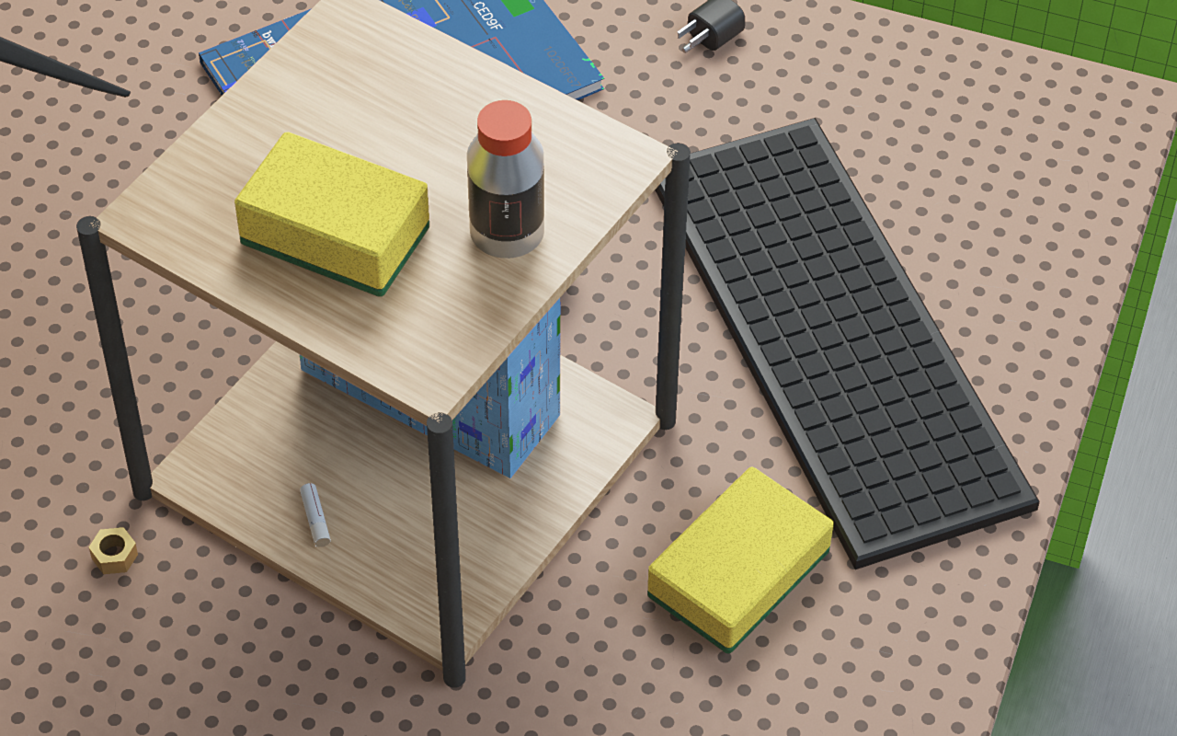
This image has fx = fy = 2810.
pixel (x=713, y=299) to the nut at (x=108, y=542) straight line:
0.44 m
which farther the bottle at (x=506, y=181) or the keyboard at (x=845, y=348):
The keyboard
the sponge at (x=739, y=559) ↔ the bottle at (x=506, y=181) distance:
0.34 m
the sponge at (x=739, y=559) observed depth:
1.76 m
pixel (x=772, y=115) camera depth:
2.04 m
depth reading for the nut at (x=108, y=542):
1.80 m
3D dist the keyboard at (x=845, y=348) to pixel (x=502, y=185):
0.41 m
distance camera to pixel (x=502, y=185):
1.56 m
